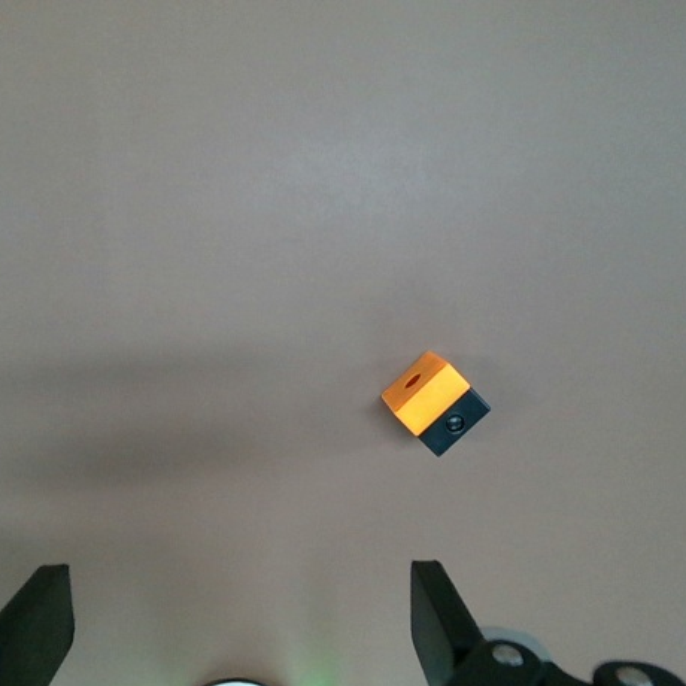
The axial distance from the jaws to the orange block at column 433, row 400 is 15.5 inches.
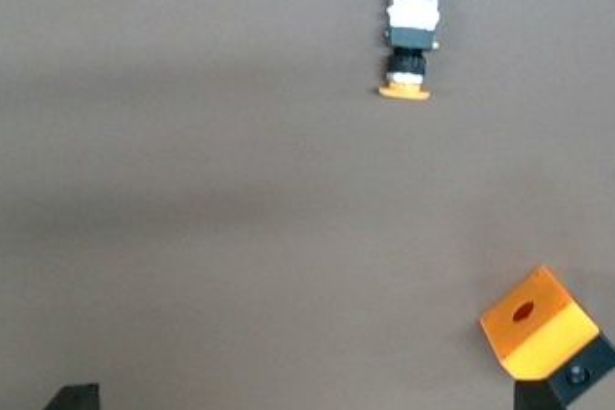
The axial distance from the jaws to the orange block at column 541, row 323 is 13.7 inches.
